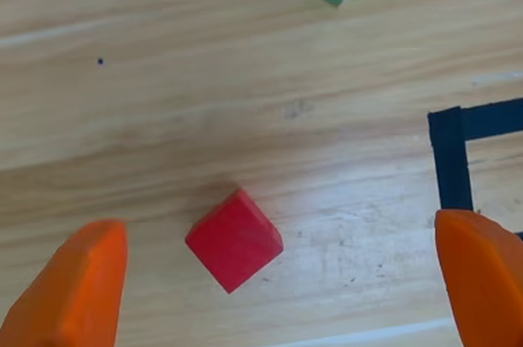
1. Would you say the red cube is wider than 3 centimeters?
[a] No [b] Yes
[b]
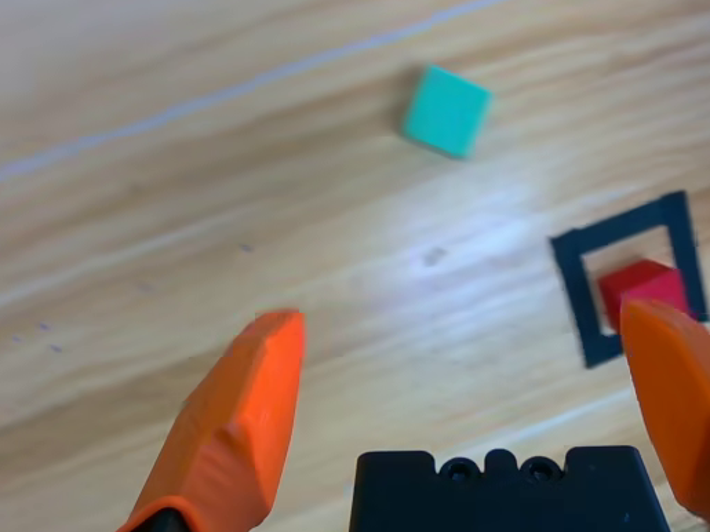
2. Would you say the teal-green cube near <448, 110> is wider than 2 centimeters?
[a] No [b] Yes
[b]
